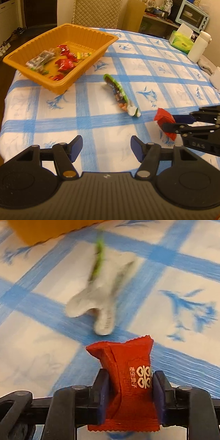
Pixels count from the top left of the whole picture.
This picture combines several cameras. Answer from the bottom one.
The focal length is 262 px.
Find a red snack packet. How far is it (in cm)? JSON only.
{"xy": [130, 383], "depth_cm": 13.5}
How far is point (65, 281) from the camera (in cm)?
26.7
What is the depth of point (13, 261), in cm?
29.3
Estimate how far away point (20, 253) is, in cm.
30.3
